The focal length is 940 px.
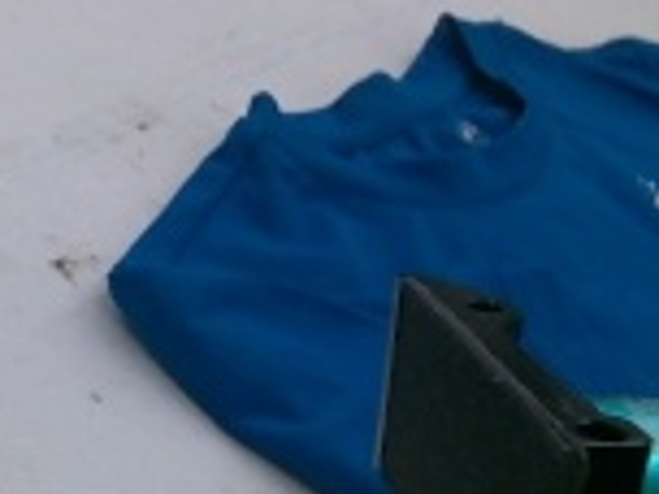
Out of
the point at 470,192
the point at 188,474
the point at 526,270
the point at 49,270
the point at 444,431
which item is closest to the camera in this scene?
the point at 444,431

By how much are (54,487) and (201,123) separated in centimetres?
15.5

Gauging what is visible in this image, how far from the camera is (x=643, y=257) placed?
312 millimetres

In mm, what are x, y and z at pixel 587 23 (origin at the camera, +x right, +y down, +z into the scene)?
(112, -100, 480)

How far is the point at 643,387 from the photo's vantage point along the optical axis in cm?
25.8

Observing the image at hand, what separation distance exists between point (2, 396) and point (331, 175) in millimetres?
129

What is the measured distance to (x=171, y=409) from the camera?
204 millimetres

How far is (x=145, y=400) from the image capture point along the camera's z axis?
204mm

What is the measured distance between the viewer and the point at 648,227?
0.329m

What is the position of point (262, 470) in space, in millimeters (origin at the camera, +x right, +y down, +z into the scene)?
(-14, 47, 200)

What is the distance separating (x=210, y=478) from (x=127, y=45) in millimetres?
190

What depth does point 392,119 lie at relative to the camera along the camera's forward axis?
331 millimetres

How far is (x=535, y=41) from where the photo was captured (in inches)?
15.77

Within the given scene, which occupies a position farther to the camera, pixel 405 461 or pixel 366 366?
pixel 366 366

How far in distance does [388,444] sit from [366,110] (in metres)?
0.223

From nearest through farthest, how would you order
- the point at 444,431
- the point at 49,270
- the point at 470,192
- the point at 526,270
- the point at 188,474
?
the point at 444,431
the point at 188,474
the point at 49,270
the point at 526,270
the point at 470,192

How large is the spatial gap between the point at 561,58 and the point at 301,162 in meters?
0.159

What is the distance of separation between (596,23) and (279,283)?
29.4cm

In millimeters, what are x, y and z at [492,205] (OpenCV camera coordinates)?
(47, -12, 308)

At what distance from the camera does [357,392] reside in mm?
219

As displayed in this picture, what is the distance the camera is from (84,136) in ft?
0.915

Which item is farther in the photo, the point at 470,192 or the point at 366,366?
the point at 470,192

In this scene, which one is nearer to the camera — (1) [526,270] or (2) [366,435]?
(2) [366,435]
